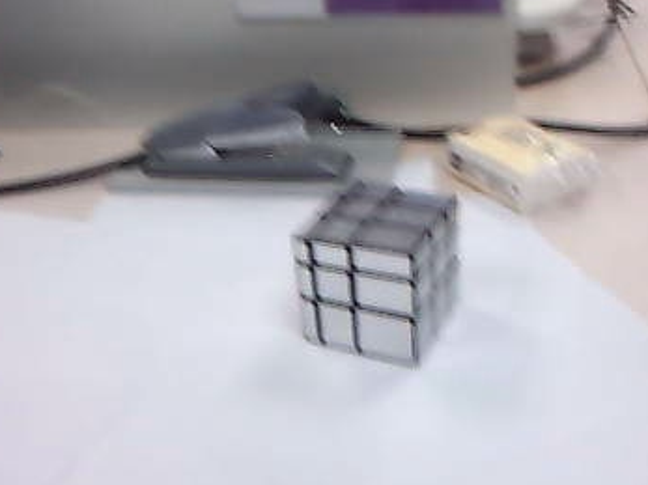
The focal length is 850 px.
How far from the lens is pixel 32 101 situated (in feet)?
2.154

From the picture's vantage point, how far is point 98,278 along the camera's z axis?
1.525 ft

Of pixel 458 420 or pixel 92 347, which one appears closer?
pixel 458 420

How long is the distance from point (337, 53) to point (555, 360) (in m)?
0.295

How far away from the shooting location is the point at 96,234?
0.509m

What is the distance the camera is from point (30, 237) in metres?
0.511

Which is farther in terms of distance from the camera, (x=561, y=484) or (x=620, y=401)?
(x=620, y=401)

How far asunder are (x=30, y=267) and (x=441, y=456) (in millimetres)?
265

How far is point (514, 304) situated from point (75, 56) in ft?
1.276

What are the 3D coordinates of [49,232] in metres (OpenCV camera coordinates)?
(-0.162, -0.007, 0.516)

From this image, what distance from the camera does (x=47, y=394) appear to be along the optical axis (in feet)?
1.266

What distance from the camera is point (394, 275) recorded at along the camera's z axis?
356 mm

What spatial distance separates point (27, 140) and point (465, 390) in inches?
16.65

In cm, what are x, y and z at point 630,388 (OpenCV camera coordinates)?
(12.7, 6.1, 35.1)

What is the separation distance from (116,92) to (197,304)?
265 mm

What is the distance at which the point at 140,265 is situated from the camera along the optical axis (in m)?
0.473

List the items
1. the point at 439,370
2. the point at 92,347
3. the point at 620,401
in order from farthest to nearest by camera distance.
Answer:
the point at 92,347 → the point at 439,370 → the point at 620,401

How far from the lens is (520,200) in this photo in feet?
1.576

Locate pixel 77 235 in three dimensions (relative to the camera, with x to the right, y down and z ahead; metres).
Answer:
(-0.144, -0.004, 0.509)

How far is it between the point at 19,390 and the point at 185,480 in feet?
0.338

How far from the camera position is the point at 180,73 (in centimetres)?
61.8

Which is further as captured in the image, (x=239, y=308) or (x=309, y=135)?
(x=309, y=135)

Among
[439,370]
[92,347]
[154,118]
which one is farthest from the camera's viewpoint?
[154,118]
